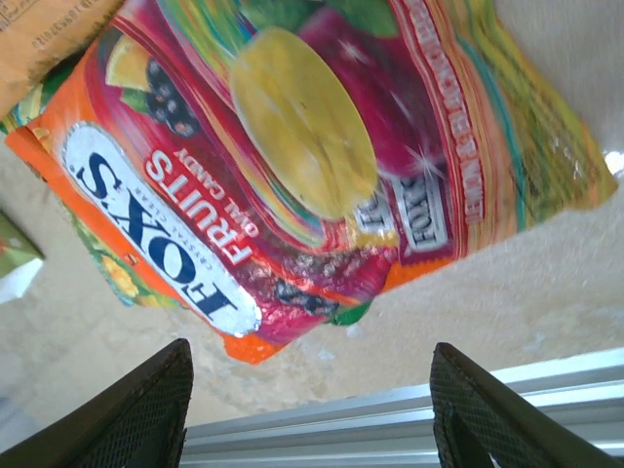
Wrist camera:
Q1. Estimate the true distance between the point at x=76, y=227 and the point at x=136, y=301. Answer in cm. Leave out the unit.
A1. 5.3

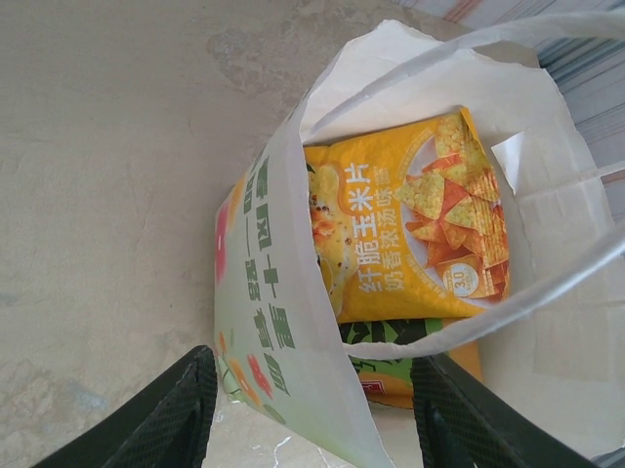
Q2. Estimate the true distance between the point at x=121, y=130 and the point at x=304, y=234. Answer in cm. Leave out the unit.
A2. 30.2

